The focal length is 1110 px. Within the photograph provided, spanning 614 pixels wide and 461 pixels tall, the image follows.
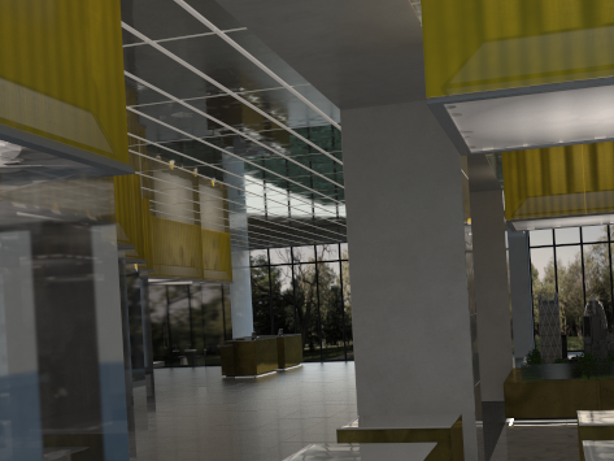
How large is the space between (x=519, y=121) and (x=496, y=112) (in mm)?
677

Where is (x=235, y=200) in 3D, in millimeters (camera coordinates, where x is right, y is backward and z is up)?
(-2119, -32639, 862)

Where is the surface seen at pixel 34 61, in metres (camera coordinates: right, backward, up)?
(-2.05, -8.26, 1.27)

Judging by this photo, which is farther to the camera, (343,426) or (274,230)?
(274,230)

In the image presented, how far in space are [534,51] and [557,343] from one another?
17.3 meters

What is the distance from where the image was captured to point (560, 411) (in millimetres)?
23291

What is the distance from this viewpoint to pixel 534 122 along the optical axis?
1076 cm

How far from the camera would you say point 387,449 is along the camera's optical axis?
10.7 metres

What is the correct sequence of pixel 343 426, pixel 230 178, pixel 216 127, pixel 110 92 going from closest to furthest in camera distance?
pixel 110 92 → pixel 343 426 → pixel 216 127 → pixel 230 178

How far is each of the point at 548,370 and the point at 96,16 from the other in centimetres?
1640

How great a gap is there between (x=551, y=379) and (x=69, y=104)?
55.4 ft

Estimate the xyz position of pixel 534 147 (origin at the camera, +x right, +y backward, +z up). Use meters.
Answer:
(2.37, -12.32, 0.86)

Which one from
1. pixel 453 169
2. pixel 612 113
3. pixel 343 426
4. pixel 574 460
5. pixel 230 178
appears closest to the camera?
pixel 612 113

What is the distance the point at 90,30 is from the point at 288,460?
167 inches

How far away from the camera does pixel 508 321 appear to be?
29.1 m

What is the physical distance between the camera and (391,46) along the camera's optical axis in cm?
1254

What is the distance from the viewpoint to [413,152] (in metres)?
15.9

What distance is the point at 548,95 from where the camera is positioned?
30.8 feet

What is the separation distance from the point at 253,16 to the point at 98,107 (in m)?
2.12

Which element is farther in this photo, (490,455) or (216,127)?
(216,127)

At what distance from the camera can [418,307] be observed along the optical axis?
51.8ft

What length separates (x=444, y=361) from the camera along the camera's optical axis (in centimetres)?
1567

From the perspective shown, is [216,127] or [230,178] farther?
[230,178]
